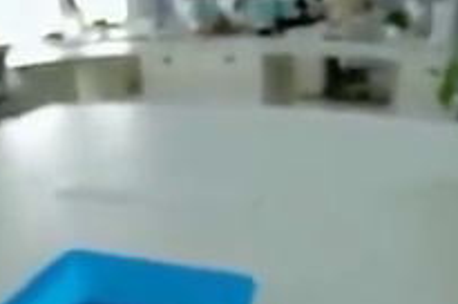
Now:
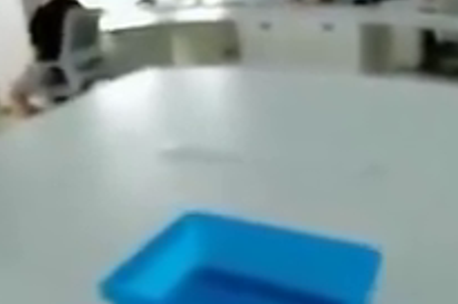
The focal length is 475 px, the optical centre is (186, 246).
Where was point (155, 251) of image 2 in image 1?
[36, 289]
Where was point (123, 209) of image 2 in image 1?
[14, 248]
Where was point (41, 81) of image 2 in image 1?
out of view
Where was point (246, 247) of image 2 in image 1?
[126, 281]
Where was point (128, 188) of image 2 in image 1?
[20, 228]
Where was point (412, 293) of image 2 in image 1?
out of view
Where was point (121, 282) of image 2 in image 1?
out of view
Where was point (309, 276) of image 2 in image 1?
out of view
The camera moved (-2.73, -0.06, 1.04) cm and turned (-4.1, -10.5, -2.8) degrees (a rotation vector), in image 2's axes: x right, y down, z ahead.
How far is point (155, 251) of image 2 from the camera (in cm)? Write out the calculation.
In image 1: (36, 289)
Lens distortion: too large to triangulate
Depth ≈ 37.2 cm
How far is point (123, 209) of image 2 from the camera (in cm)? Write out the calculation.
In image 1: (14, 248)
Lens distortion: too large to triangulate
Depth ≈ 54.6 cm
